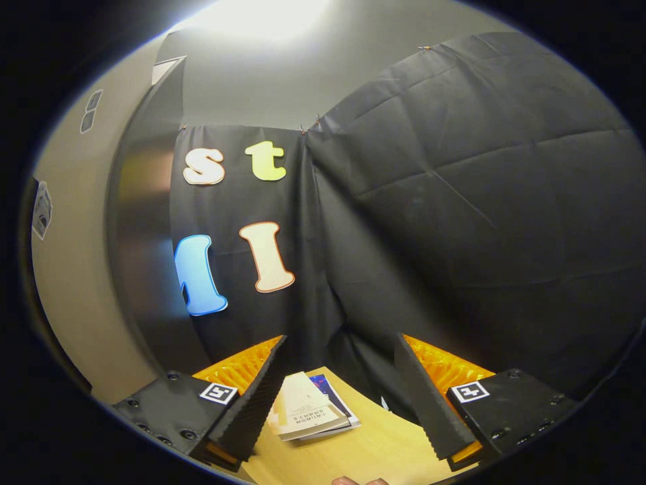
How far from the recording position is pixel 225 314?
2.209 ft

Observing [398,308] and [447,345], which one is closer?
[447,345]

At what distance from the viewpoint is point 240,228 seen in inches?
32.47

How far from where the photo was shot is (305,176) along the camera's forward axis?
1.063 meters

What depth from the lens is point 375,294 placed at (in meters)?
0.742

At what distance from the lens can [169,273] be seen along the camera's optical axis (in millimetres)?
406

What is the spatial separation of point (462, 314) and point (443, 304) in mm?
74

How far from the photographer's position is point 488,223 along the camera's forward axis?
0.392m

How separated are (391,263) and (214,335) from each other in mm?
689

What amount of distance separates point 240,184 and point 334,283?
64.7 cm

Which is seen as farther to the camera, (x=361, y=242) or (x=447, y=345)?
(x=361, y=242)

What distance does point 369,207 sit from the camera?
2.419 feet

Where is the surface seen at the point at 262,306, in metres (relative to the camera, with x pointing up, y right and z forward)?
(-0.276, -0.240, 0.772)

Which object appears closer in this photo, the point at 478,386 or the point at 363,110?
the point at 478,386

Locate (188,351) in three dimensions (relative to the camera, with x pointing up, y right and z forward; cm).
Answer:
(-28.2, -32.1, 36.3)

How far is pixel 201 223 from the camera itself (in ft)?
2.385

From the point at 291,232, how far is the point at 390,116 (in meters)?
0.679

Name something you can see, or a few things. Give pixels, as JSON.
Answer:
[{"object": "tabletop", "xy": [374, 452]}]
